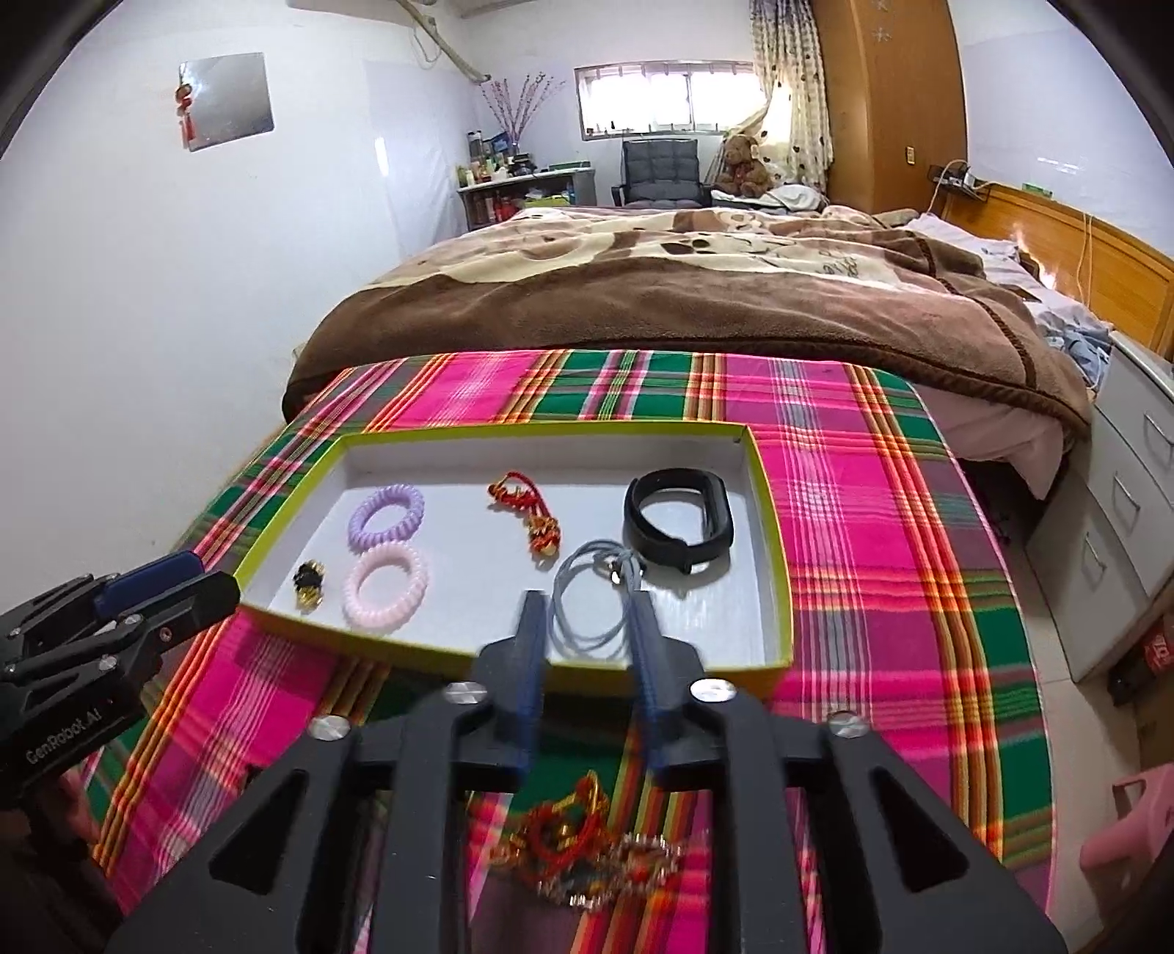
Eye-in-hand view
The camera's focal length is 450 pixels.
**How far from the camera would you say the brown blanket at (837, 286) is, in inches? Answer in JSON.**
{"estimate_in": 27.9}

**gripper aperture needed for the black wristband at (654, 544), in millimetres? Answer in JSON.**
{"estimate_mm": 52}

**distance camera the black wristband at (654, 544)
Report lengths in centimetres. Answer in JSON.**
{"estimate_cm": 20.8}

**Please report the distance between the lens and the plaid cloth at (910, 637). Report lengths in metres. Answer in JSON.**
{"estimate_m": 0.163}

